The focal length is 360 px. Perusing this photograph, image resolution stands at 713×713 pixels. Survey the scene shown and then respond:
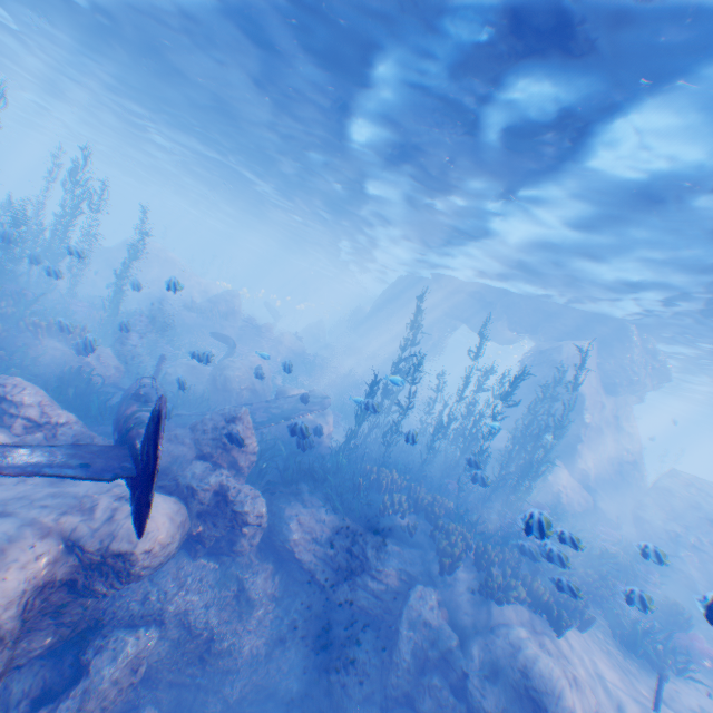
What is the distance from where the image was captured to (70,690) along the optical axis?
20.1ft

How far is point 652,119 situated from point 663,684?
48.9 ft

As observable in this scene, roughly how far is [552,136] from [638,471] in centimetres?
2153

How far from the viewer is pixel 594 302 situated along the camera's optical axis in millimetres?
21500

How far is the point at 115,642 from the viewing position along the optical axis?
6.69 m

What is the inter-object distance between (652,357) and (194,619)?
27.7 metres

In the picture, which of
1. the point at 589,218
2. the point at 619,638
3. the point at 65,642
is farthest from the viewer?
the point at 589,218

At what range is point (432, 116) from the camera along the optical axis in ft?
36.9

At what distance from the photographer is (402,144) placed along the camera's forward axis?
13484 millimetres

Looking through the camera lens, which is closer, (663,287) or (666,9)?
(666,9)

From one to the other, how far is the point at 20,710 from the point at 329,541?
6472mm

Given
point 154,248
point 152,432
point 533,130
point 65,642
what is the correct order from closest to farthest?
point 152,432
point 65,642
point 533,130
point 154,248

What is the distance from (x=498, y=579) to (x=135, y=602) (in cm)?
884

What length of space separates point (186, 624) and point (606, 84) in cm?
1530

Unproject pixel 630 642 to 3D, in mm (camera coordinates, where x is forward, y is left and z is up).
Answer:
(10875, -8343, -8717)

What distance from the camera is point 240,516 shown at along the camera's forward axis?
808 cm

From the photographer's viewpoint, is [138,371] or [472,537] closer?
[472,537]

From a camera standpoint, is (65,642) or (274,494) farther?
(274,494)

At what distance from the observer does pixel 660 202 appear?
10.7 m

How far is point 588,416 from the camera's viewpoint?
19.5m

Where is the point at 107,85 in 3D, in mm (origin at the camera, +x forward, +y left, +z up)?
(20141, 14067, 15326)

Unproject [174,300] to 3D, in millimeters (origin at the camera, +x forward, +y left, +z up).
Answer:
(30859, 15767, 4870)

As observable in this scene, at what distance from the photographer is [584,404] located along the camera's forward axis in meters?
19.6
